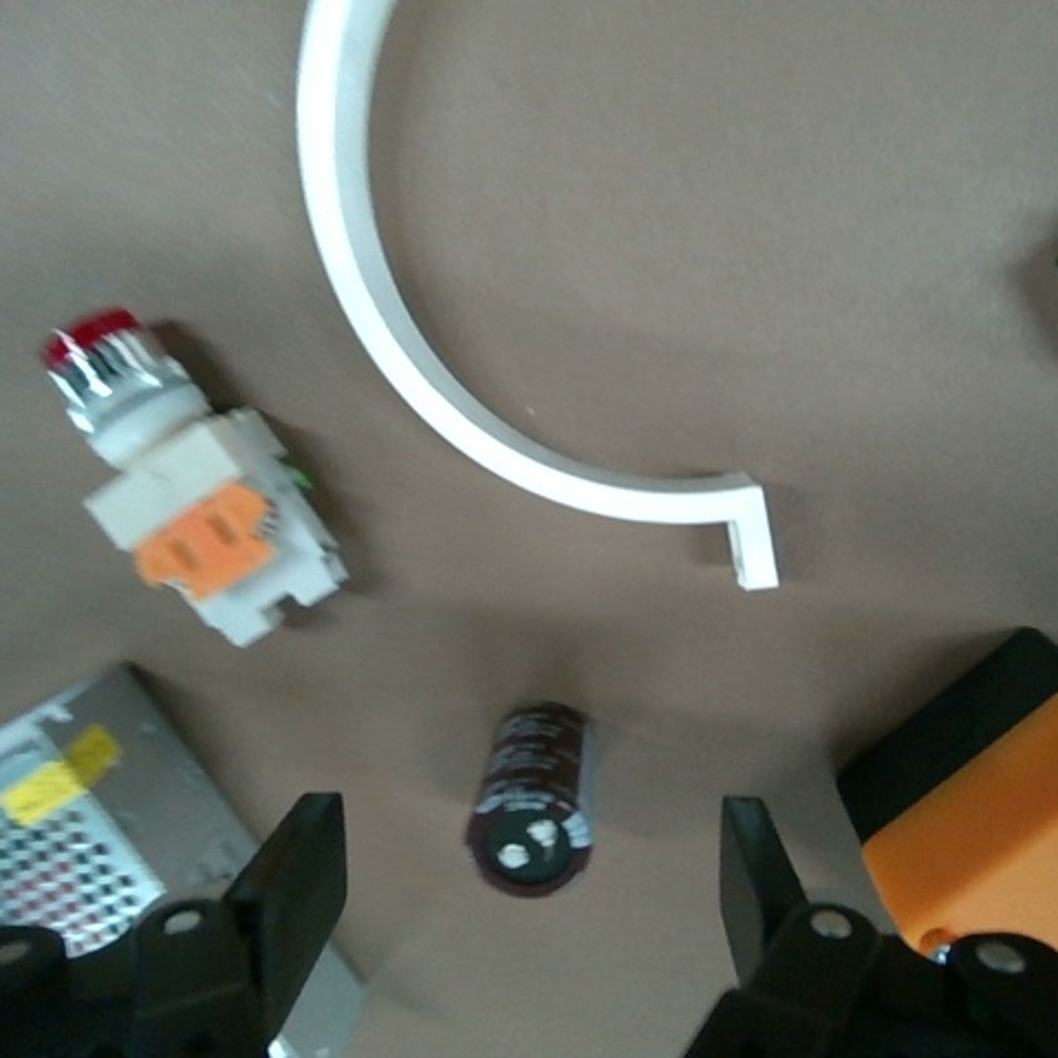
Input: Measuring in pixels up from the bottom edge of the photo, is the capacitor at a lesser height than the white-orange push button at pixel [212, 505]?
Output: yes
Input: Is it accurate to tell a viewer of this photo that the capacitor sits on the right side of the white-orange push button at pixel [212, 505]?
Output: yes
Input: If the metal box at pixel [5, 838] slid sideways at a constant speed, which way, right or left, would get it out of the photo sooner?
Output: left
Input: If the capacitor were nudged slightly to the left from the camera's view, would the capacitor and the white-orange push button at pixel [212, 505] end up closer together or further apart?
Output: closer together
